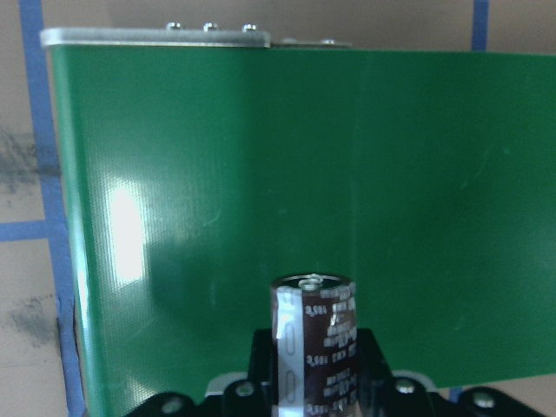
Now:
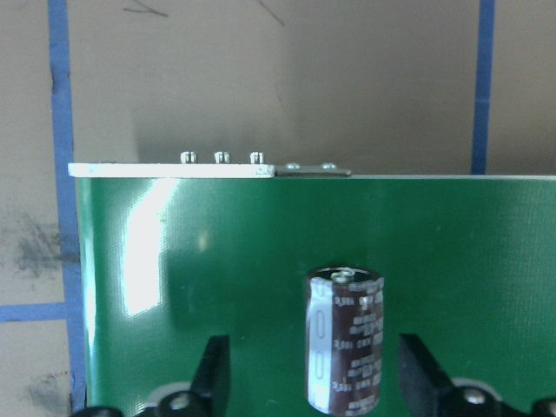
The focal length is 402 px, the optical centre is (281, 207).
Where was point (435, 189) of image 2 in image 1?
[440, 66]
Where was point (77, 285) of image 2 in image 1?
[58, 201]
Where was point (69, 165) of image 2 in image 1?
[42, 35]
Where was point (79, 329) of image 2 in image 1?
[63, 249]
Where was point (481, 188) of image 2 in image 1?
[487, 65]
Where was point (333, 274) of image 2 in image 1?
moved
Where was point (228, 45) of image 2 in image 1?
out of view
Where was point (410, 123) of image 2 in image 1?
[406, 24]
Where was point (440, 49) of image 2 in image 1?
out of view
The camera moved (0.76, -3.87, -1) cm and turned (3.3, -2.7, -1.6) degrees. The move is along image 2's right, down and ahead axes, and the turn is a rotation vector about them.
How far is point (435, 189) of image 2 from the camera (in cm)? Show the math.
In image 1: (440, 66)
Lens distortion: small
With the camera's turn undone = (440, 66) rotated by (-3.3, 2.7, 1.6) degrees = (463, 94)
Shift in y = 94 - 189 = -95 px
Pixels from centre = 94 - 207 = -113 px
Depth = (focal length × move down - pixels from centre × move ahead) / shift = (402 × (-3.87) - (-113) × (-1)) / (-95) = (-1555.74 - 113) / (-95) = -1668.74 / (-95) = 17.6 cm
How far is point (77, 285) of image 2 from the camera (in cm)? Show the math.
In image 1: (58, 201)
Lens distortion: small
With the camera's turn undone = (58, 201) rotated by (-3.3, 2.7, 1.6) degrees = (82, 218)
Shift in y = 218 - 285 = -67 px
Pixels from centre = 218 - 207 = 11 px
Depth = (focal length × move down - pixels from centre × move ahead) / shift = (402 × (-3.87) - 11 × (-1)) / (-67) = (-1555.74 - (-11)) / (-67) = -1544.74 / (-67) = 23.1 cm
